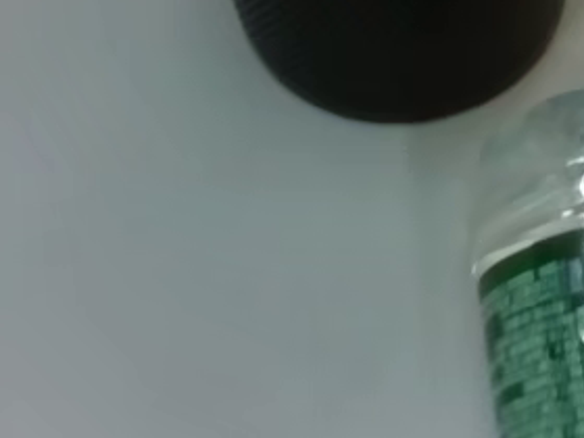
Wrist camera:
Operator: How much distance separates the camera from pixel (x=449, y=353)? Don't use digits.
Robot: Two hundred sixty-four millimetres
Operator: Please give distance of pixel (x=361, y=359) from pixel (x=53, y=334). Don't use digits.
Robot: Sixty-six millimetres
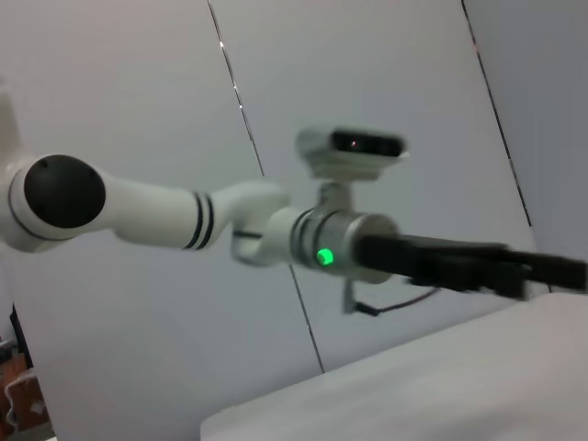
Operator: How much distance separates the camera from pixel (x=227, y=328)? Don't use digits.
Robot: Eight hundred forty-seven millimetres
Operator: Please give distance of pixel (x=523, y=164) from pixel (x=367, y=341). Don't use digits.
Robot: Three hundred seventy-eight millimetres
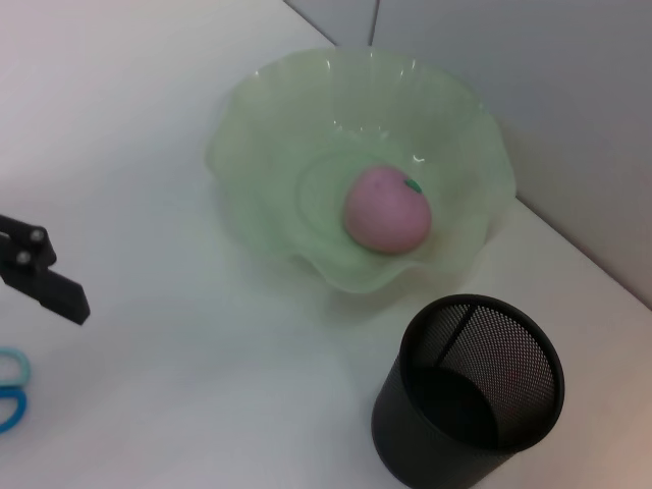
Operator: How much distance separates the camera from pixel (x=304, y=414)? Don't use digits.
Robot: Three hundred eighty-six millimetres
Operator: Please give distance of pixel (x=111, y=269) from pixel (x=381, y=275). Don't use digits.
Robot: One hundred eighty-five millimetres
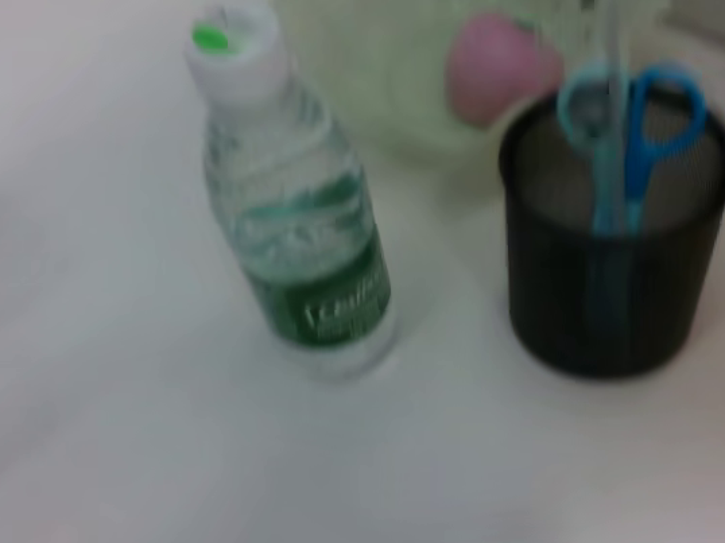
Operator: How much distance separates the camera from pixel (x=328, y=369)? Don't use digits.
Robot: Three hundred sixty-seven millimetres
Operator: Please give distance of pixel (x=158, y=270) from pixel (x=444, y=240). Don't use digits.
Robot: One hundred fifty millimetres
